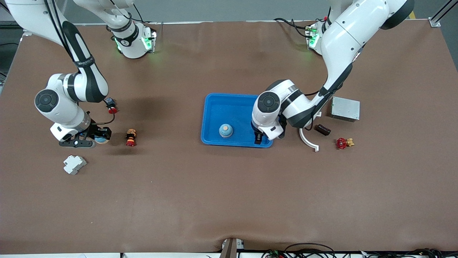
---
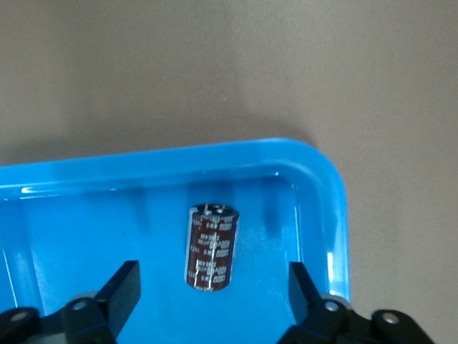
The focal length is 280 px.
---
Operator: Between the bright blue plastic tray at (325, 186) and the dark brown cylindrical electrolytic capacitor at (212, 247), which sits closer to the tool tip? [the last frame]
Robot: dark brown cylindrical electrolytic capacitor
